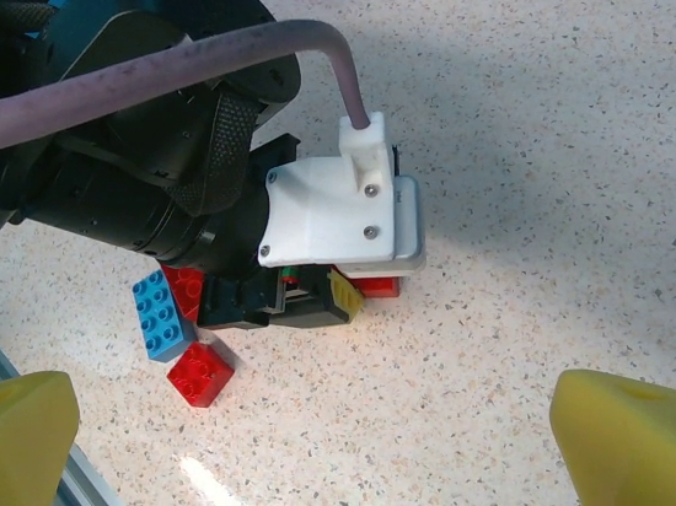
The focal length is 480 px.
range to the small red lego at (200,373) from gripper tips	24.8 cm
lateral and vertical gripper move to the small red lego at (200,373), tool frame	7.2 cm to the left, 16.4 cm down
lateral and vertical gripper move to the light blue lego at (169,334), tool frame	10.0 cm to the left, 15.6 cm down
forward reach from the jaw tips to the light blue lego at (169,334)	20.2 cm
